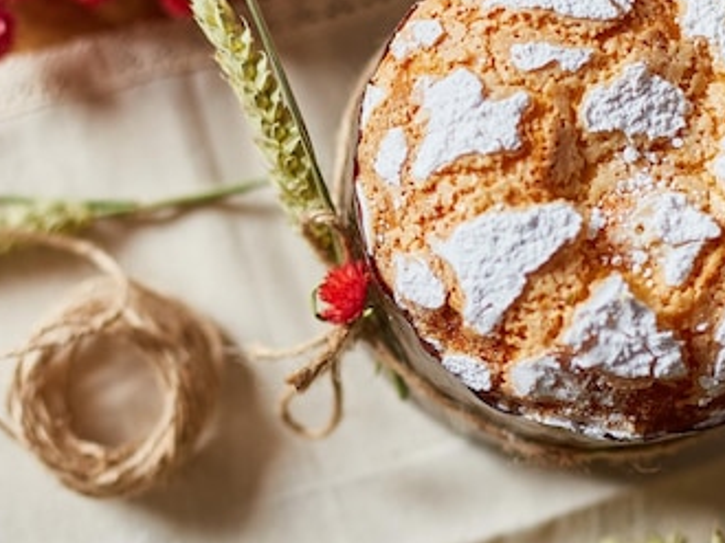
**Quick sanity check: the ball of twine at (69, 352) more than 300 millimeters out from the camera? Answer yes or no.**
Yes.

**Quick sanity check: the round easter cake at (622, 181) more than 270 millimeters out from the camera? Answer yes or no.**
Yes.

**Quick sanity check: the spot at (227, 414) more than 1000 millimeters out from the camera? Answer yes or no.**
No.

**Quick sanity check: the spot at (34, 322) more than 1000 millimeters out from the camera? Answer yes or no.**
No.

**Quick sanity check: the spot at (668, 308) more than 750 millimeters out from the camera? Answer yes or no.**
No.

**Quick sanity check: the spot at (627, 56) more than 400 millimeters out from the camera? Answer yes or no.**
Yes.

